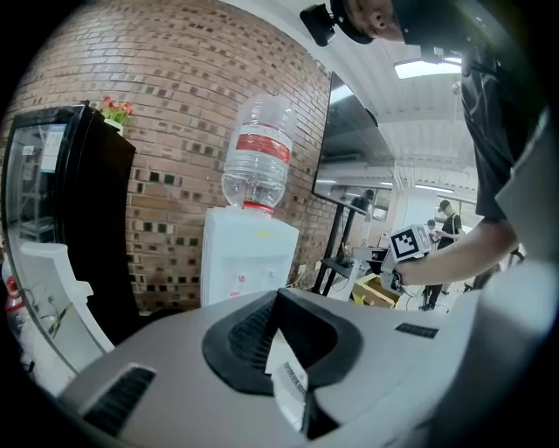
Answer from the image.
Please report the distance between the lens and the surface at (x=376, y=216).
It's 107.8 cm away.
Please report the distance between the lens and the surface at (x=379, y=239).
It's 310.4 cm away.
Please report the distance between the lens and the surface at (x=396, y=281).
It's 23.8 cm away.
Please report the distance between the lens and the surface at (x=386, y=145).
It's 97.1 cm away.
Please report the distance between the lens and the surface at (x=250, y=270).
It's 40.5 cm away.
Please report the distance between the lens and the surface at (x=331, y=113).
It's 50.2 cm away.
